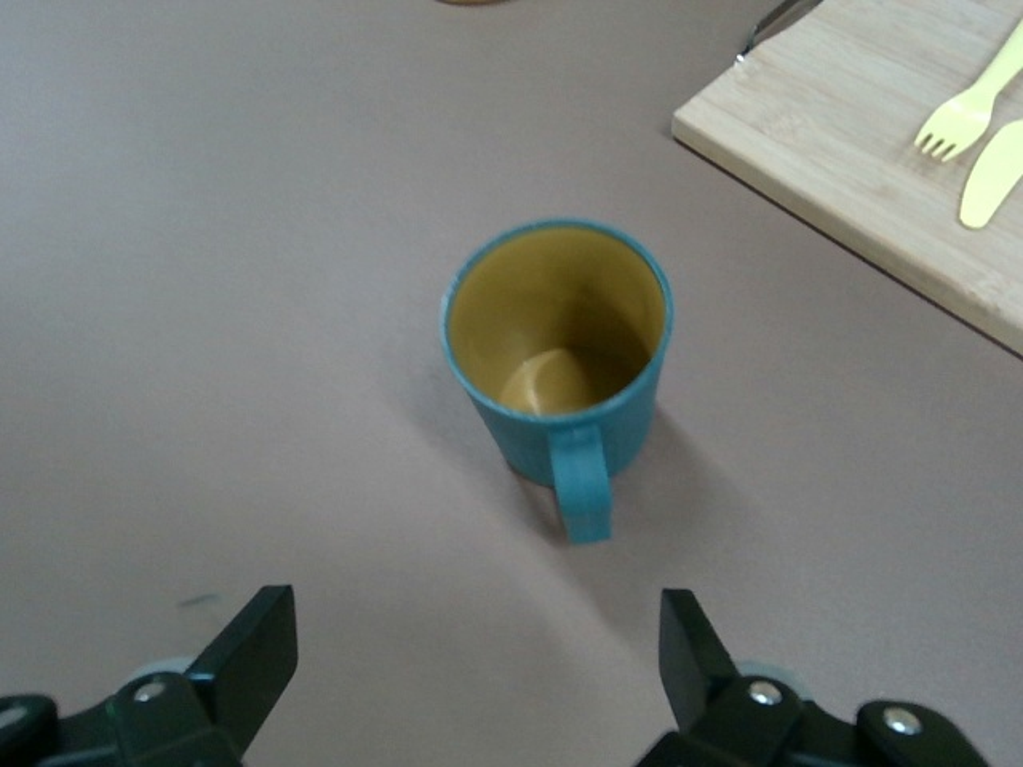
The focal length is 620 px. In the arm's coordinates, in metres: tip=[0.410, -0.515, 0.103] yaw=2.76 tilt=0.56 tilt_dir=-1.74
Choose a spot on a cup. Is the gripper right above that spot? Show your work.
Cup: at (558, 344)
Where the gripper would land: (529, 650)
Gap right in the picture ≈ 0.019 m
Gap up in the picture ≈ 0.142 m
Picture right, in the arm's axes = (cos(yaw), sin(yaw)) = (cos(2.76), sin(2.76)) = (-0.928, 0.372)
Picture up, in the arm's axes = (-sin(yaw), cos(yaw)) = (-0.372, -0.928)
Move = gap right · picture right + gap up · picture up = 0.019 · (-0.928, 0.372) + 0.142 · (-0.372, -0.928) = (-0.070, -0.125) m
New position = tip + move = (0.410, -0.515) + (-0.070, -0.125) = (0.340, -0.640) m
Distance to move = √((-0.070)² + (-0.125)²) = 0.143 m
Lined up (within 0.02 m)? 0.143 ≥ 0.02, so no
